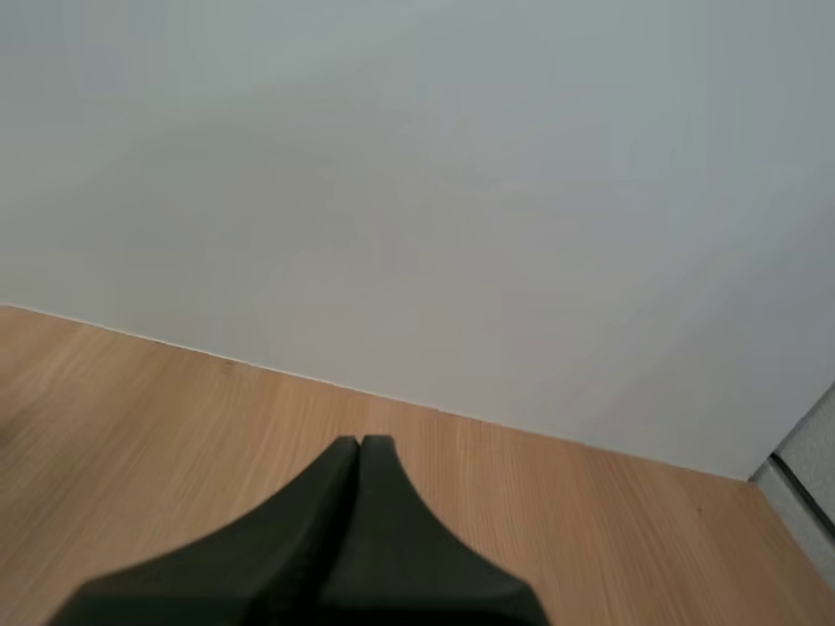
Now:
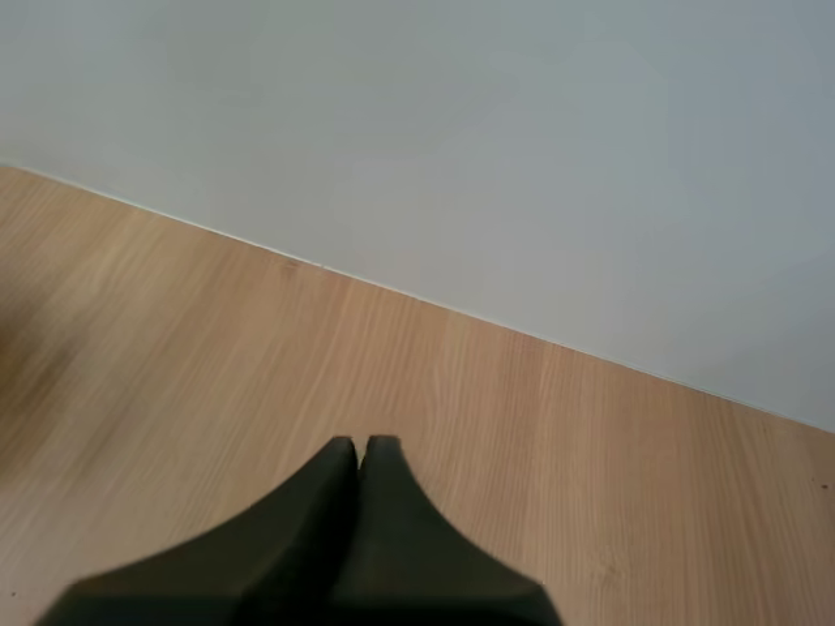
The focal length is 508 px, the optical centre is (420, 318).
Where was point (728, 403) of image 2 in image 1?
[612, 454]
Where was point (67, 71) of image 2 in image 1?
[53, 205]
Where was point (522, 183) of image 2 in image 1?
[420, 270]
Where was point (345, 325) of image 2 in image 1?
[281, 409]
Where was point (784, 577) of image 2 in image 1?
[684, 581]
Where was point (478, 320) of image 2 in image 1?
[397, 401]
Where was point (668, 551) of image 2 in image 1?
[586, 569]
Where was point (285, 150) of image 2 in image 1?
[233, 259]
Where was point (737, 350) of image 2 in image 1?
[604, 399]
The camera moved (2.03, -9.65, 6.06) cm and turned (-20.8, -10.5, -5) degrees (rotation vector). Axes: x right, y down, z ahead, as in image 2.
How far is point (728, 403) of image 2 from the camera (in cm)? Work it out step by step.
Same point in image 1: (612, 454)
Lens distortion: small
With the camera's turn undone = (612, 454) rotated by (20.8, 10.5, 5) degrees = (713, 291)
Shift in y = 291 − 403 = -112 px
Pixels from centre = 291 − 318 = -27 px
Depth = (focal length × move down − pixels from centre × move ahead) / shift = (508 × (-9.65) − (-27) × 6.06) / (-112) = (-4902.2 − (-163.62)) / (-112) = -4738.58 / (-112) = 42.3 cm
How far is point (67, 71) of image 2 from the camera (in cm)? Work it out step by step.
Same point in image 1: (53, 205)
Lens distortion: small
With the camera's turn undone = (53, 205) rotated by (20.8, 10.5, 5) degrees = (153, -21)
Shift in y = -21 − 71 = -92 px
Pixels from centre = -21 − 318 = -339 px
Depth = (focal length × move down − pixels from centre × move ahead) / shift = (508 × (-9.65) − (-339) × 6.06) / (-92) = (-4902.2 − (-2054.34)) / (-92) = -2847.86 / (-92) = 31.0 cm
